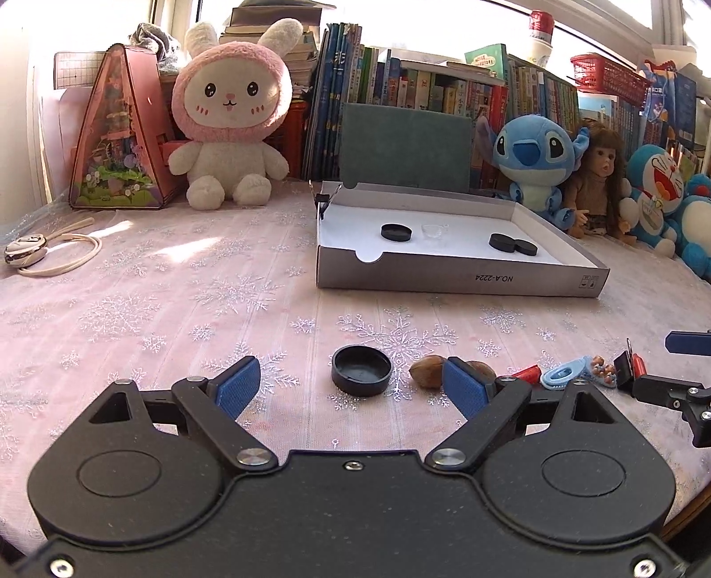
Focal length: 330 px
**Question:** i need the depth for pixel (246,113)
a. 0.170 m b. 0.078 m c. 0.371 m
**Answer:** c

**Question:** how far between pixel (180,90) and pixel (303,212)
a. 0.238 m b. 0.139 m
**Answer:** a

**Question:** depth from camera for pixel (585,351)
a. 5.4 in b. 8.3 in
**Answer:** b

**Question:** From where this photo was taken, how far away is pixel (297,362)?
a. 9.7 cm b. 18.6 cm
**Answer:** b

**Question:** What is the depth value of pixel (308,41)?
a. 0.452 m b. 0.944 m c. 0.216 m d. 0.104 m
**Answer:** a

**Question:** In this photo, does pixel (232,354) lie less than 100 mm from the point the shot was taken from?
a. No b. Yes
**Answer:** a

